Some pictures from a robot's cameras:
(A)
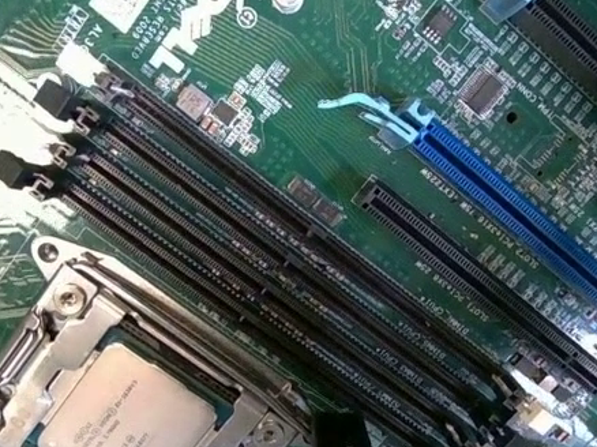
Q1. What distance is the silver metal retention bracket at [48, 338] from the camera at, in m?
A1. approximately 0.145 m

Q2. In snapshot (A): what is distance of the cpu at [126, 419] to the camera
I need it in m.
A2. approximately 0.148 m

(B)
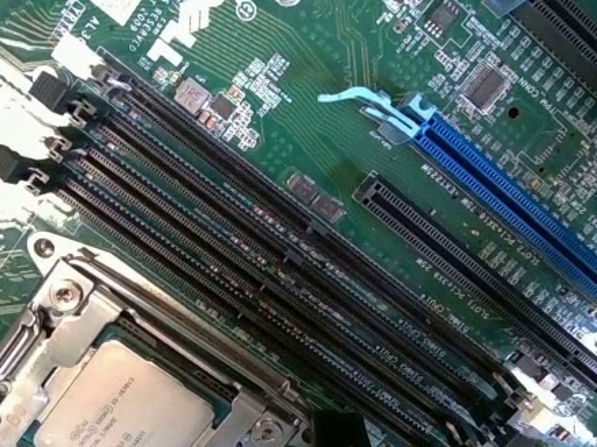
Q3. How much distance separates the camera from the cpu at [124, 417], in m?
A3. approximately 0.146 m

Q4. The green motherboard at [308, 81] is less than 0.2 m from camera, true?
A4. yes

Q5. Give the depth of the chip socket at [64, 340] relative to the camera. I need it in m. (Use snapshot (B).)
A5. approximately 0.143 m

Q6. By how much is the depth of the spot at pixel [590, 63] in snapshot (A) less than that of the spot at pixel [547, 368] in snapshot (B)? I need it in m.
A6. 0.023 m

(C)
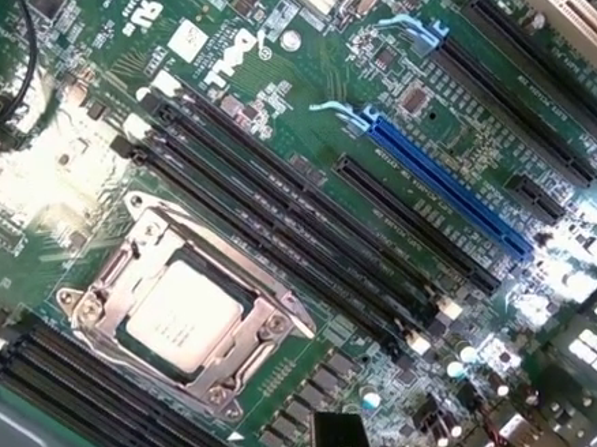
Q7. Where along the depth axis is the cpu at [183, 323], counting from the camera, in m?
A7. approximately 0.233 m

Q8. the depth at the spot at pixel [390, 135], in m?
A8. approximately 0.219 m

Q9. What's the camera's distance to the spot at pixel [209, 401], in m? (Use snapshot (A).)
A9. approximately 0.147 m

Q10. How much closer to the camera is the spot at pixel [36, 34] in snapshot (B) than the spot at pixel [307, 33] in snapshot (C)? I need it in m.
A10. 0.085 m

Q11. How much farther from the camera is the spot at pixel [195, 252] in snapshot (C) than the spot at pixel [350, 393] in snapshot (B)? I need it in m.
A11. 0.078 m

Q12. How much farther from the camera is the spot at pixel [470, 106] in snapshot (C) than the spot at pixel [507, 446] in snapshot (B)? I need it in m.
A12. 0.087 m

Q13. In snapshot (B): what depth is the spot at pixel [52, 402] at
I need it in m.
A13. approximately 0.146 m

